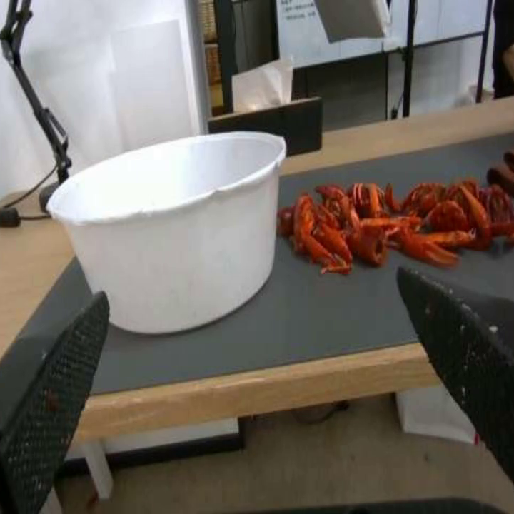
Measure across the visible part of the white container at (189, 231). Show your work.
Physical span ≈ 17.4 cm
Opposite edges: (79, 261), (276, 209)
Apparent span = sqrt((276 - 79)^2 + (261 - 209)^2) = 204 px
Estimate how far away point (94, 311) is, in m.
0.098
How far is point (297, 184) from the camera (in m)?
0.582
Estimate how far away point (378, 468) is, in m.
1.019
